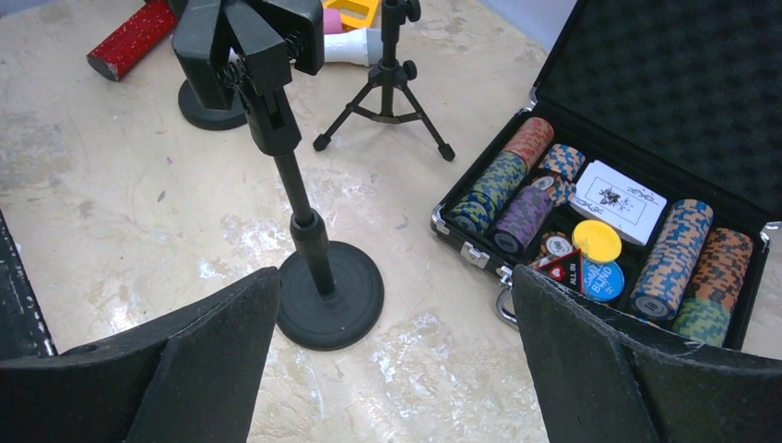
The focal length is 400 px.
Prompt: Estimate how much forward motion is left before the fingertips draw even with the round-base stand located at (324, 322).
A: 106mm B: 483mm C: 226mm
Response: A

Prompt: For the next grasp on the round-base stand located at (324, 322), shift left or shift right?
A: right B: left
Response: B

